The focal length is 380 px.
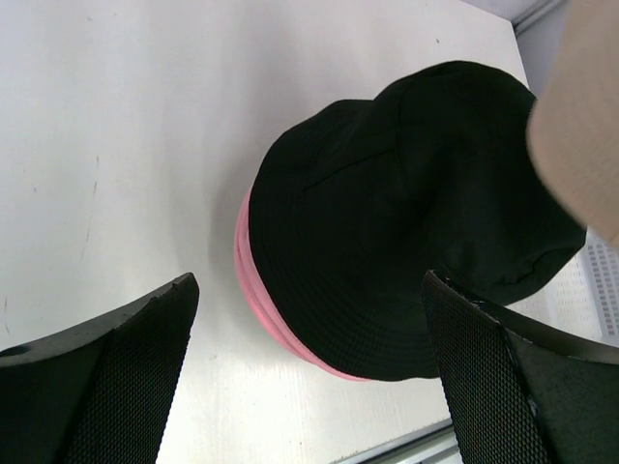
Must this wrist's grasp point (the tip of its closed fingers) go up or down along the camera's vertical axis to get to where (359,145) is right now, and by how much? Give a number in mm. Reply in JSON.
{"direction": "up", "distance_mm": 73}

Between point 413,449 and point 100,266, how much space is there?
39.7 centimetres

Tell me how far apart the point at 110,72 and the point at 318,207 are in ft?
0.881

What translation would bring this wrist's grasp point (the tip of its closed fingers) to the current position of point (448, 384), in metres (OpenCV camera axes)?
(0.043, 0.031, -0.029)

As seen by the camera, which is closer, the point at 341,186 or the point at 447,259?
the point at 447,259

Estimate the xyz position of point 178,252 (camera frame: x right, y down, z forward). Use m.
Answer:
(-0.134, 0.018, 0.350)

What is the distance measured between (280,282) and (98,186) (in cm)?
19.4

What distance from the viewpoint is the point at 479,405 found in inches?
3.84

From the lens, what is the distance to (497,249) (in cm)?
20.2

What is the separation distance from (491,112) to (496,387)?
0.549ft

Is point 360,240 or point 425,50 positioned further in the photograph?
point 425,50

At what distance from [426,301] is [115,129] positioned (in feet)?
1.102

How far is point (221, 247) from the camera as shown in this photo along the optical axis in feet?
1.221

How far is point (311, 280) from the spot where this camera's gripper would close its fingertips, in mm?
120

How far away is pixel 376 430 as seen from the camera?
417 millimetres

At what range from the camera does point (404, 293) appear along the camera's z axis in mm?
237

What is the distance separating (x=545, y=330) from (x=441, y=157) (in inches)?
5.32

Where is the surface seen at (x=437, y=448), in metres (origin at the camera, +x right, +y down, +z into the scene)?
(0.145, 0.265, 0.457)

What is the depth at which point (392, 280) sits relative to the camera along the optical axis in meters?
0.233

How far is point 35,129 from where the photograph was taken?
31.4 cm

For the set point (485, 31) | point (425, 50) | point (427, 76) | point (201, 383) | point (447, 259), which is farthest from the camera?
point (485, 31)

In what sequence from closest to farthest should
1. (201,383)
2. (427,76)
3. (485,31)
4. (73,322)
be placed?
(427,76)
(73,322)
(201,383)
(485,31)

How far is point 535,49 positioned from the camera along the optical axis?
0.837 m

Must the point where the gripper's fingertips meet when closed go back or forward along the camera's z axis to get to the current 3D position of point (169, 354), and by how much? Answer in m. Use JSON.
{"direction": "back", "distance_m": 0.033}

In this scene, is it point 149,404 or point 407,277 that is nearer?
point 149,404

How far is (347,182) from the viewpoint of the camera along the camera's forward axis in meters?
0.235

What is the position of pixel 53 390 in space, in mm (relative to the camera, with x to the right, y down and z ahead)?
(-48, 28, 65)
